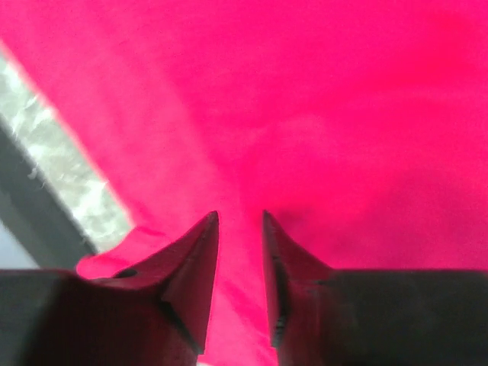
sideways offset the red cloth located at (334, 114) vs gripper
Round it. 5 centimetres right.
